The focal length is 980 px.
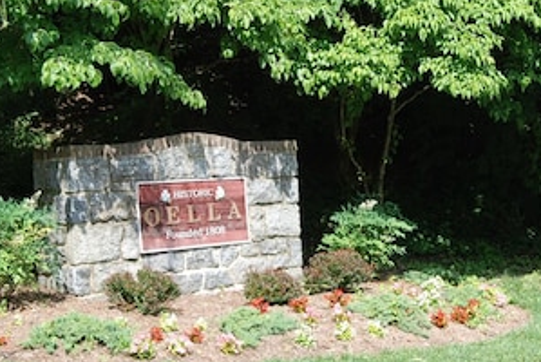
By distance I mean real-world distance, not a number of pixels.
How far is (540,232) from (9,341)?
889 centimetres

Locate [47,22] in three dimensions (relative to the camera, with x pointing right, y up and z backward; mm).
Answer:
(-2076, 1476, -9069)

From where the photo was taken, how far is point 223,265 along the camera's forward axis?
1028cm

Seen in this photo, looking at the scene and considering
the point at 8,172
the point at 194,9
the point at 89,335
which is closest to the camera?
the point at 89,335

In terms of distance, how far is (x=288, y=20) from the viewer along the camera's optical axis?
967 cm

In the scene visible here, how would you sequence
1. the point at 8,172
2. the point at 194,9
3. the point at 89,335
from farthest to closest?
the point at 8,172 → the point at 194,9 → the point at 89,335

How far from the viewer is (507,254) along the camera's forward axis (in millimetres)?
13550

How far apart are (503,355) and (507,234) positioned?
6.54 metres

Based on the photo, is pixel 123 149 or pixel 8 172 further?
pixel 8 172

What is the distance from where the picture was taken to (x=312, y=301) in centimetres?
1009

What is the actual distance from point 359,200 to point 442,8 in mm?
2823

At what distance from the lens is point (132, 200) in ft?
31.7

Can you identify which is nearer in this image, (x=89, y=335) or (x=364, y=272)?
(x=89, y=335)

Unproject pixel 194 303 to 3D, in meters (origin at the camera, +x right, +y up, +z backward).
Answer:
(-0.76, -1.22, -9.75)

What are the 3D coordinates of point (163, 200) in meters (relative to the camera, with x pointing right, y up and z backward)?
(-1.08, -0.19, -9.85)

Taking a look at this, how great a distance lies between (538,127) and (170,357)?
7.47m

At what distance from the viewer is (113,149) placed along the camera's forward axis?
961 centimetres

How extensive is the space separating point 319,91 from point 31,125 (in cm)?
676

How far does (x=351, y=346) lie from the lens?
8581 millimetres

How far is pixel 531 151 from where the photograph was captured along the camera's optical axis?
14435 mm

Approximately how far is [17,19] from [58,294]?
2.65 meters

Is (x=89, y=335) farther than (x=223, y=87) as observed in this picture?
No

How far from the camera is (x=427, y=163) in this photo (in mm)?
15820
